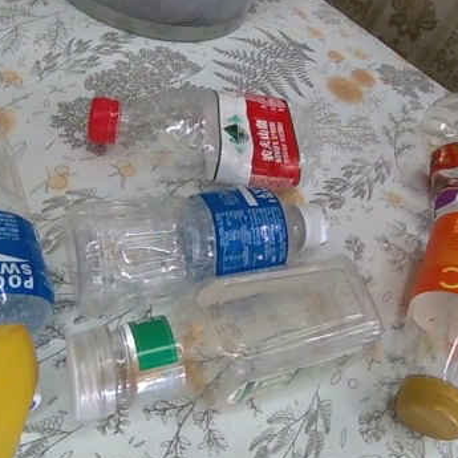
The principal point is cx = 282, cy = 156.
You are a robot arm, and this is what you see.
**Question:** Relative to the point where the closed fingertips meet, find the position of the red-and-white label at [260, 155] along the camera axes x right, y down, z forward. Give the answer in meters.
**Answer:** [-0.017, -0.034, 0.286]

